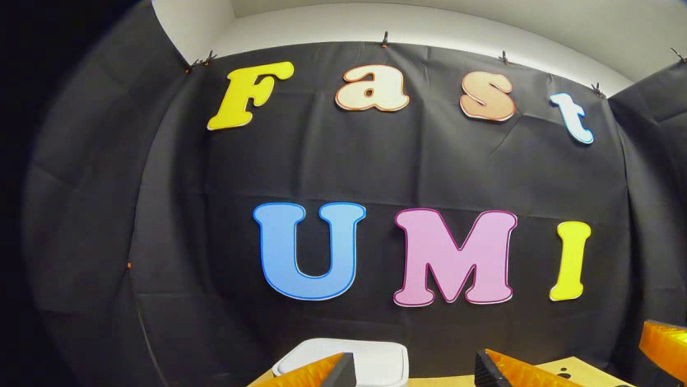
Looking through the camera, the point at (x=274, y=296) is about 0.72 metres away.
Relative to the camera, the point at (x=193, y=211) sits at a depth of 0.78 metres.
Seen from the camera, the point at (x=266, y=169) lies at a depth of 0.78 metres.
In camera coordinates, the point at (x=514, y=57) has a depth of 0.87 metres.
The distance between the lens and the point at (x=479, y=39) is 0.91 metres.
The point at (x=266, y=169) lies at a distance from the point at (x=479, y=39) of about 1.09 metres.
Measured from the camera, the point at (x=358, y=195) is 0.74 metres away.
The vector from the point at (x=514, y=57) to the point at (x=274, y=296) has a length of 1.44 metres.
